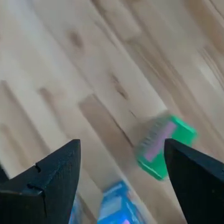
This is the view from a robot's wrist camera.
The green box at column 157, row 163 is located 145 millimeters from the end effector's fingertips.
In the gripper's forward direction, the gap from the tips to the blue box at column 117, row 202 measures 119 millimeters.
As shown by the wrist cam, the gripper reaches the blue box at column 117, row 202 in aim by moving down.
